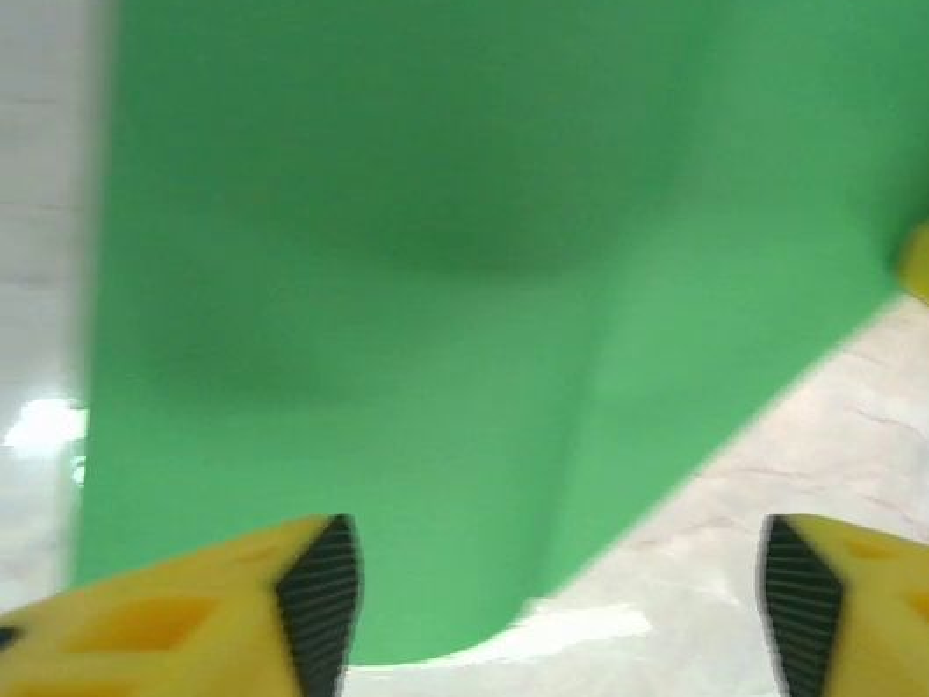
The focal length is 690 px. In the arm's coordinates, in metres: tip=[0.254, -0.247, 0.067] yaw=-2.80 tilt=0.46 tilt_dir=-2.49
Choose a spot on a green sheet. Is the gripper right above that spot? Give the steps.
Green sheet: at (510, 169)
Where the gripper would land: (445, 396)
Offset right in the image ≈ 0.014 m
Offset up in the image ≈ 0.044 m
Image right, in the arm's axes = (cos(yaw), sin(yaw)) = (cos(-2.80), sin(-2.80)) = (-0.942, -0.335)
Image up, in the arm's axes = (-sin(yaw), cos(yaw)) = (0.335, -0.942)
Move = offset right × image right + offset up × image up = 0.014 × (-0.942, -0.335) + 0.044 × (0.335, -0.942) = (0.002, -0.046) m
Goal = tip + move = (0.254, -0.247) + (0.002, -0.046) = (0.256, -0.293) m
Length of the move = √(0.002² + (-0.046)²) = 0.046 m
Lined up (within 0.02 m)? 0.046 ≥ 0.02, so no
